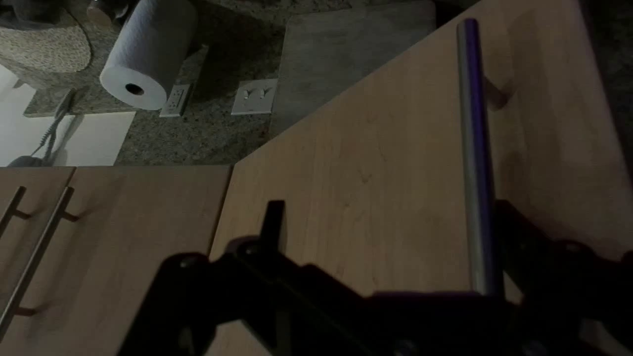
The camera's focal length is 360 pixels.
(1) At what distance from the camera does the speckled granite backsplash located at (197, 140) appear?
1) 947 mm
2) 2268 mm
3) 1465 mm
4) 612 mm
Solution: 1) 947 mm
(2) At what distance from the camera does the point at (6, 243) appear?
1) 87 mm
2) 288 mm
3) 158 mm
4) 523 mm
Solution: 4) 523 mm
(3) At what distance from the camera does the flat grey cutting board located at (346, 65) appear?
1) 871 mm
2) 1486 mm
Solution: 1) 871 mm
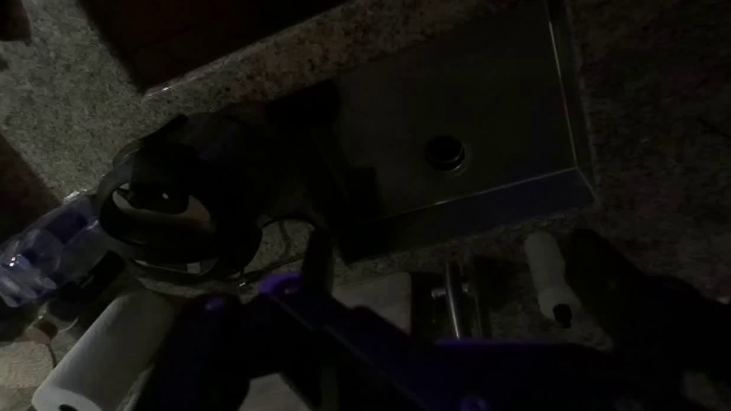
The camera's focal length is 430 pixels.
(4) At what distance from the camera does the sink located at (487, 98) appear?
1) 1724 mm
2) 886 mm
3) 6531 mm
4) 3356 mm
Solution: 2) 886 mm
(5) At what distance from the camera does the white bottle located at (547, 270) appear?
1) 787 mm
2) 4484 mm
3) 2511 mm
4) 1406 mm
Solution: 1) 787 mm
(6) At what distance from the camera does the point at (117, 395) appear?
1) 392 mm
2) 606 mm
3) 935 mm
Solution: 3) 935 mm
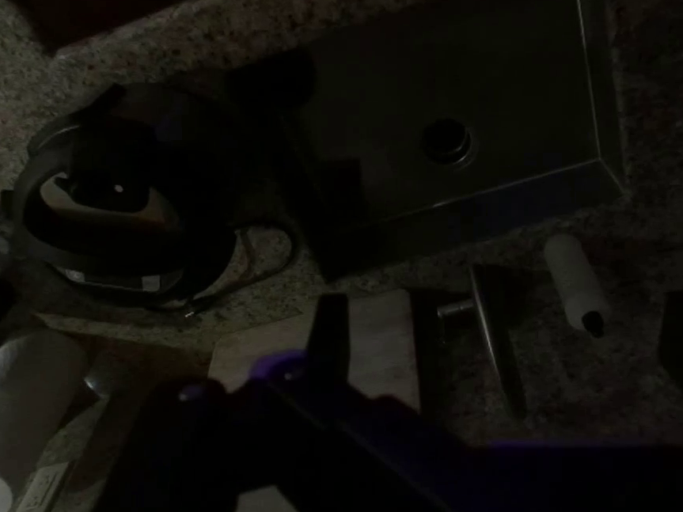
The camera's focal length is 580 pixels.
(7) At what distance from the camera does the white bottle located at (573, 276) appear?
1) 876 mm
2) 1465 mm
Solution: 1) 876 mm
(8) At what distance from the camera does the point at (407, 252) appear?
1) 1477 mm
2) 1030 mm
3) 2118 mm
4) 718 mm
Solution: 2) 1030 mm
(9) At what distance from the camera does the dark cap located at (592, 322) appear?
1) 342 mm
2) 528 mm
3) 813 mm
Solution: 3) 813 mm
